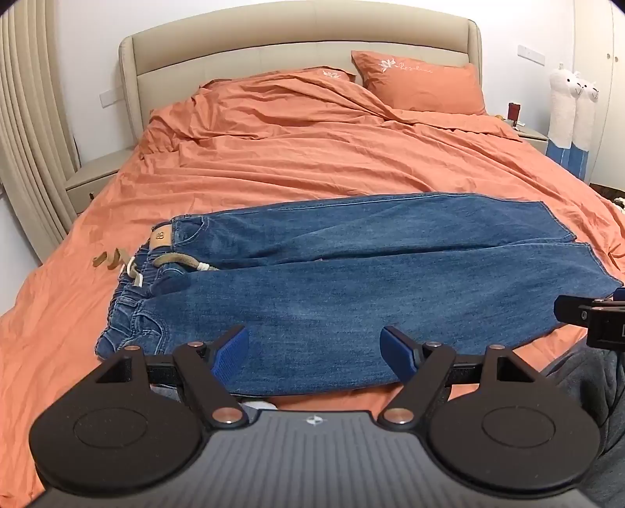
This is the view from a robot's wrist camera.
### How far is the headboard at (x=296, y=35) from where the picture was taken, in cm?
105.1 cm

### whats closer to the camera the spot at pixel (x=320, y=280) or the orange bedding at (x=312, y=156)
the spot at pixel (x=320, y=280)

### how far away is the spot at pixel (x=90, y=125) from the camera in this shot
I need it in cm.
118.2 cm

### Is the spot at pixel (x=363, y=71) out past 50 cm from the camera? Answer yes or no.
yes

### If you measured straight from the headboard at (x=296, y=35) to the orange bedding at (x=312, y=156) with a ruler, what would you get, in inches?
32.2 in

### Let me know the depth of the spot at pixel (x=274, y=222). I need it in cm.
53.7 cm

